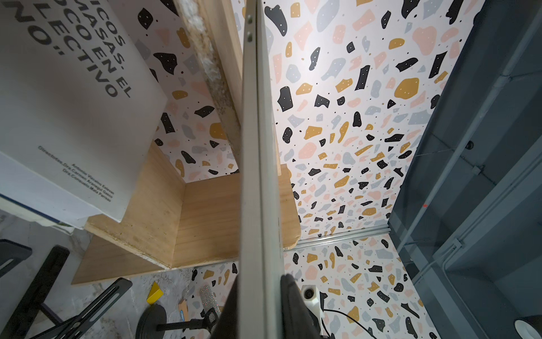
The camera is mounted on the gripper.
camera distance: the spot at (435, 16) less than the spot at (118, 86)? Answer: No.
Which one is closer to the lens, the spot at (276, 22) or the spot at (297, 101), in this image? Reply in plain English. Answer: That would be the spot at (276, 22).
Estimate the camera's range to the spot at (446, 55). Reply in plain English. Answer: The camera is 42.4 cm from the spot at (446, 55).
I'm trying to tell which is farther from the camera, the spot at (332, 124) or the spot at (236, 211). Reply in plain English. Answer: The spot at (332, 124) is more distant.
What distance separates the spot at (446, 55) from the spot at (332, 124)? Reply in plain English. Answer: About 27.0 cm apart.
